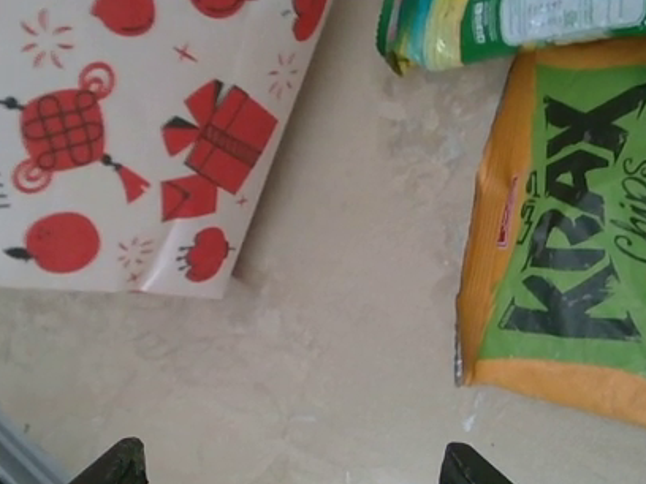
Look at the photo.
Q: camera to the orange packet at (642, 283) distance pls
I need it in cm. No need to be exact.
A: 23cm.
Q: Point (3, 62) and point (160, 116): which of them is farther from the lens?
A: Point (160, 116).
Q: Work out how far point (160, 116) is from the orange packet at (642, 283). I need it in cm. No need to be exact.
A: 21cm.
